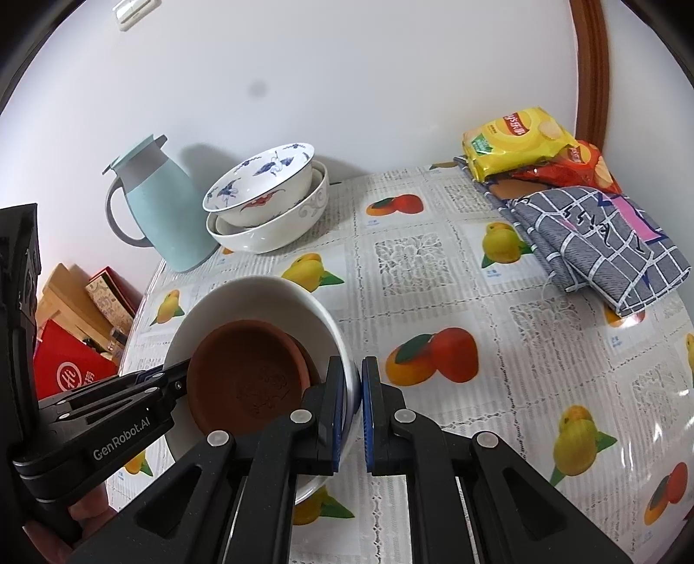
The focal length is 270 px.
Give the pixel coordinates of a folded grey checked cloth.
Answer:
(607, 243)

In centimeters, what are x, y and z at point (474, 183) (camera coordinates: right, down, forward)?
(19.4, -17.8, 36.6)

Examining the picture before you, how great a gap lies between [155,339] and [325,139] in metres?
0.430

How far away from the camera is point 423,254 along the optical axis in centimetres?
30.1

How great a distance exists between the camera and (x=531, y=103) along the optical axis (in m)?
0.332

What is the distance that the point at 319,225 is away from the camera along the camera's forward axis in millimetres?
382

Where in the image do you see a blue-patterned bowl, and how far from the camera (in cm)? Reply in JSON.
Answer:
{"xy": [265, 182], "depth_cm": 41.1}

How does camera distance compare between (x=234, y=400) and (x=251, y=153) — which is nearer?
(x=234, y=400)

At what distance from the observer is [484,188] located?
349 millimetres

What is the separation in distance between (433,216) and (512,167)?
15.4 centimetres

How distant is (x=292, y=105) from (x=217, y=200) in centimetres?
19.8

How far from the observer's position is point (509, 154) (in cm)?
29.6

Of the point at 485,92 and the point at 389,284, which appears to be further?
the point at 485,92

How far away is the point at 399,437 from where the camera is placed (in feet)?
0.240

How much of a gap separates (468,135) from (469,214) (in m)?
0.159

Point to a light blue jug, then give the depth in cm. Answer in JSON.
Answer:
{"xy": [161, 213], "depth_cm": 32.2}

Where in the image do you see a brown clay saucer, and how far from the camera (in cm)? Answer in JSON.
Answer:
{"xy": [247, 378], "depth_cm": 14.1}

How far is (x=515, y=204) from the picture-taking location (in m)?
0.266

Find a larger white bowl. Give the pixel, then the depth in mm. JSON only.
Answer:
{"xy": [282, 226], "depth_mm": 307}

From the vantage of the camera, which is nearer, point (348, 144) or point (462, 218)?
point (462, 218)

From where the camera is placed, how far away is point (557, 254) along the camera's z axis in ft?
0.736

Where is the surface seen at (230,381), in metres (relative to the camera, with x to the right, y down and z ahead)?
(-0.070, 0.049, 0.138)
